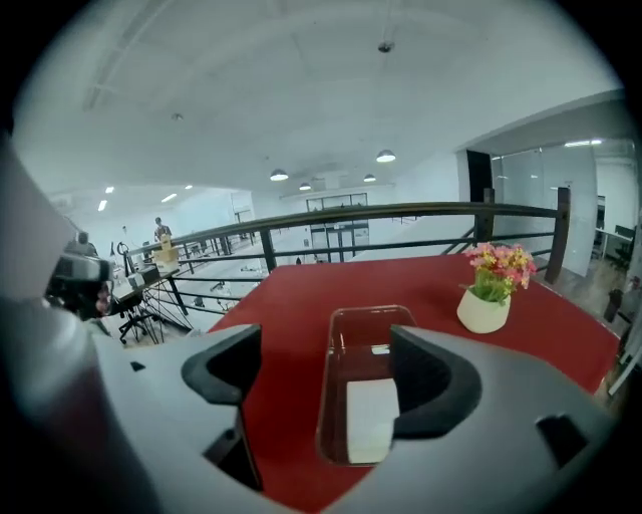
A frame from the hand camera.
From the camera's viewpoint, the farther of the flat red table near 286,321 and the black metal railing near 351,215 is the black metal railing.
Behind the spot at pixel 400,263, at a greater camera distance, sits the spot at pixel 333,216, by 140 mm.
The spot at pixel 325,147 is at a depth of 4465 mm.
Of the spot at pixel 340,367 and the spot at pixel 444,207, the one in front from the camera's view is the spot at pixel 340,367.
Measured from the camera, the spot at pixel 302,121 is 3230 mm away.
